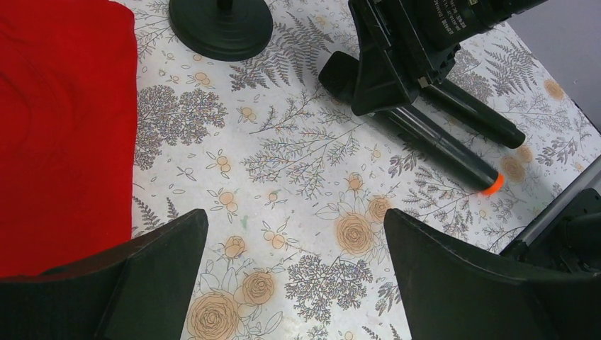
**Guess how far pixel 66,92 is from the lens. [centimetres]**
~24.0 centimetres.

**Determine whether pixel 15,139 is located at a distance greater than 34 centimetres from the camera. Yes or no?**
No.

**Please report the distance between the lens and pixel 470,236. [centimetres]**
~34.2 centimetres.

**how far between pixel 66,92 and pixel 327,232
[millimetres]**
~250 millimetres.

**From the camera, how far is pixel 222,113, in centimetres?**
~30.4 centimetres.

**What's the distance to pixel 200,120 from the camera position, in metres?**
~0.294 metres.

